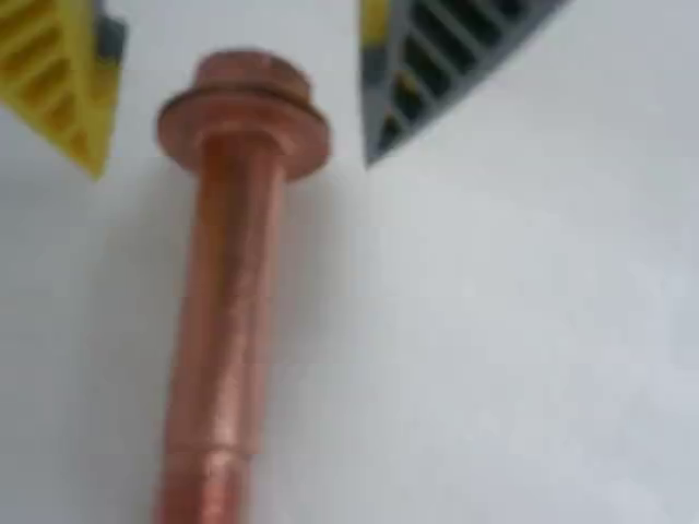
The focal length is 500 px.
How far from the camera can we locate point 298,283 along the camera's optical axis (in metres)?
0.138

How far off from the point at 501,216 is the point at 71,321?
12.3cm

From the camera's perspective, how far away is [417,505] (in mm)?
174

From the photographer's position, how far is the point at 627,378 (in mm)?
152

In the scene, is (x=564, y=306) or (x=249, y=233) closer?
(x=249, y=233)

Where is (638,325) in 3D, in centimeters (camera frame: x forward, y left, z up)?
(14.4, -8.7, -2.0)

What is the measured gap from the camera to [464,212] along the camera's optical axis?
0.426 feet

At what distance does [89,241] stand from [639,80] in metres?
0.143

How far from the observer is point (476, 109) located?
0.392ft

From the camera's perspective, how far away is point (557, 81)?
11.7 centimetres

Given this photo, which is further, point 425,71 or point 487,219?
point 487,219

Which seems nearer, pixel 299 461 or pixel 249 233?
pixel 249 233

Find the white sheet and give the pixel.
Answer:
(524,348)

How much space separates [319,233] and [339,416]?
6.2cm

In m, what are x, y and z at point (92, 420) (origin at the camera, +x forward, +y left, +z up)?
(0.157, 0.077, -0.052)

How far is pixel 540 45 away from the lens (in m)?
0.115

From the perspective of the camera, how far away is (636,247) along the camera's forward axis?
134 millimetres

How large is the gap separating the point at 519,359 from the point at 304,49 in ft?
0.346
